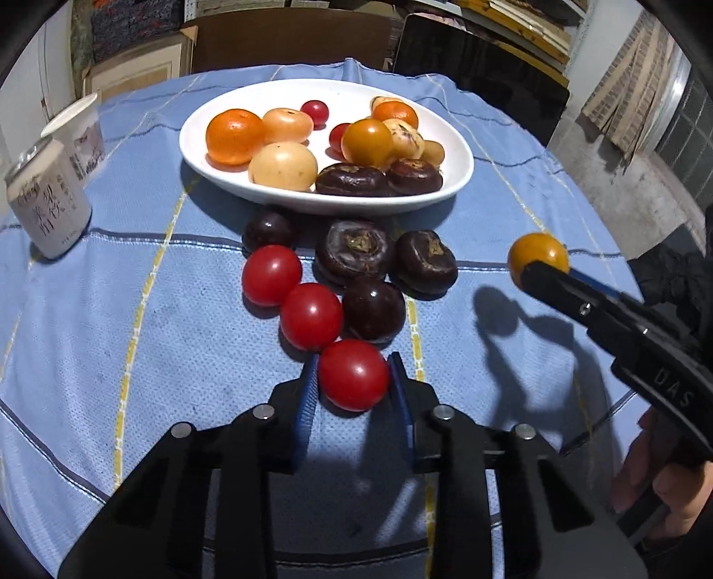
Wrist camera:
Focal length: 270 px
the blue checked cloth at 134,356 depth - 109 millimetres
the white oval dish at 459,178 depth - 179 millimetres
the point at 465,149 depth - 208 millimetres
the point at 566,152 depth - 1058 millimetres
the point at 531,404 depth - 132 millimetres
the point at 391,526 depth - 92 millimetres
